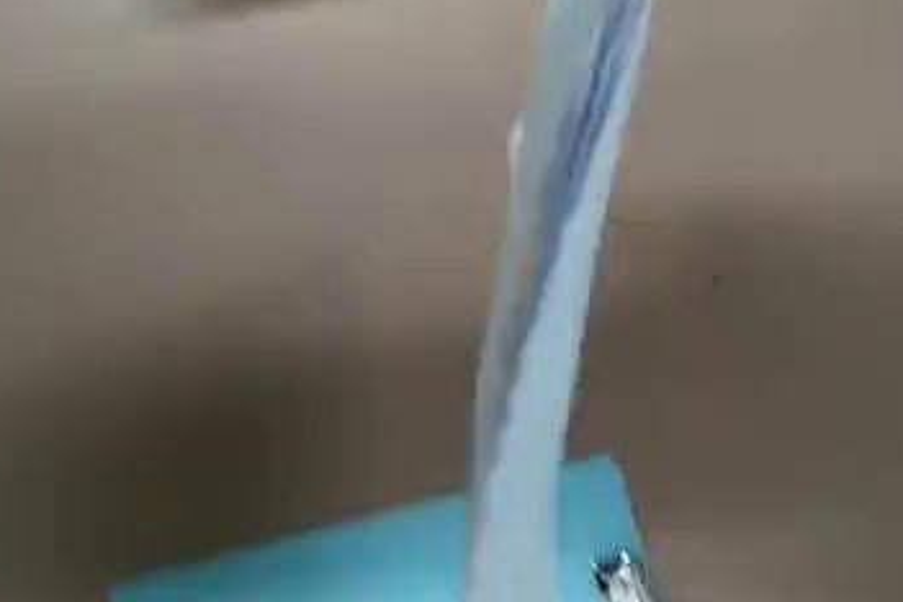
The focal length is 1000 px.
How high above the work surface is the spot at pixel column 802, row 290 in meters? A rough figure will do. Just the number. 0.00
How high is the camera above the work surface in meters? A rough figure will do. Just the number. 0.52
